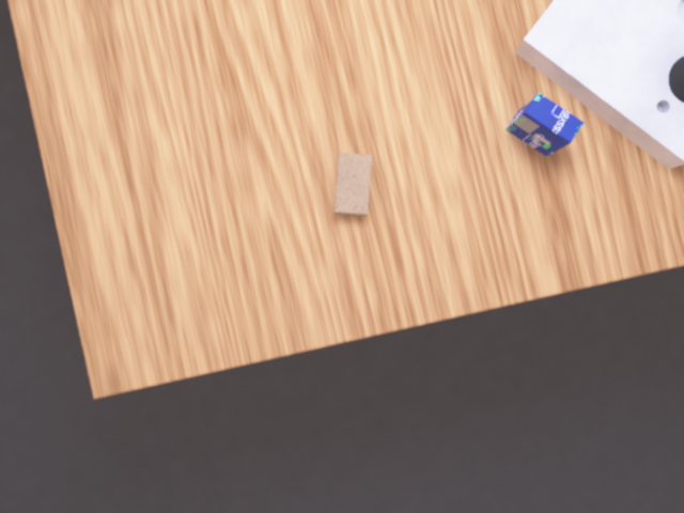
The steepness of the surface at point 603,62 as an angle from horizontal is 0°.
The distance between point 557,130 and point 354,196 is 210 millimeters.
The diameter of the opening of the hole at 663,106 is 14 millimeters.
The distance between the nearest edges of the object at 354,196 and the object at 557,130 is 149 millimeters.
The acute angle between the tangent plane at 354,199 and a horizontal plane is 0°.
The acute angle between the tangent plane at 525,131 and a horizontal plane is 90°.
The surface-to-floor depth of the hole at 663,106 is 16 millimeters.
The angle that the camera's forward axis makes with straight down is 1°.
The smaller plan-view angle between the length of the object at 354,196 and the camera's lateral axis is 86°.
